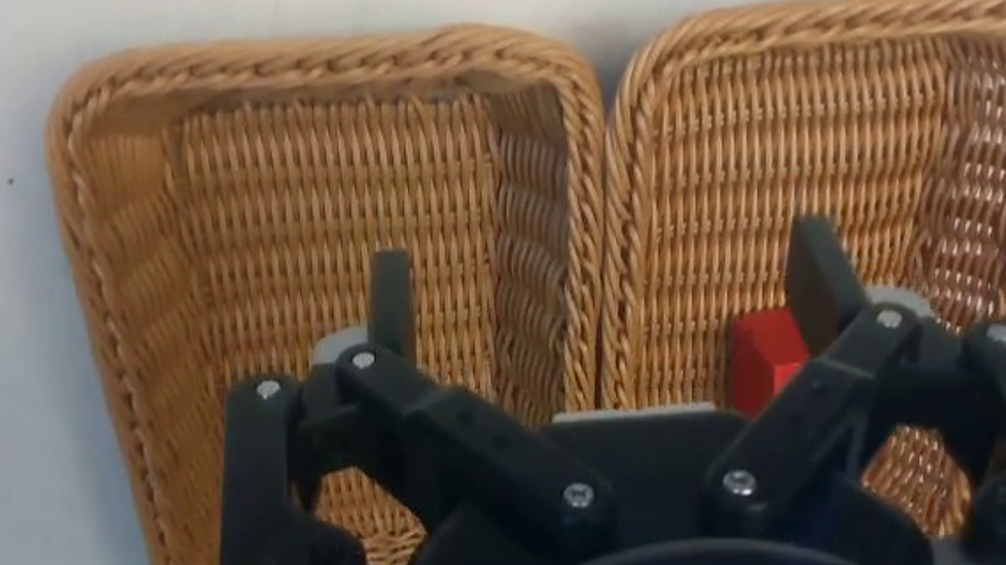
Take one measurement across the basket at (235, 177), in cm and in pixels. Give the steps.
Physical size: about 19.9 cm
Edge pixels: (103, 379), (599, 246)
Apparent size = sqrt((599 - 103)^2 + (379 - 246)^2) = 514 px
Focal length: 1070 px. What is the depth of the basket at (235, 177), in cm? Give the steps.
Distance from the camera = focal length * physical size / apparent size = 1070 * 19.9 / 514 = 41.4 cm
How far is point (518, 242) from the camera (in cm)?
45.0
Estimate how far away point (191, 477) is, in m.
0.480
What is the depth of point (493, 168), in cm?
44.7
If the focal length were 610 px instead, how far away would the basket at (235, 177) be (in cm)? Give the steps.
Distance from the camera = focal length * physical size / apparent size = 610 * 19.9 / 514 = 23.6 cm
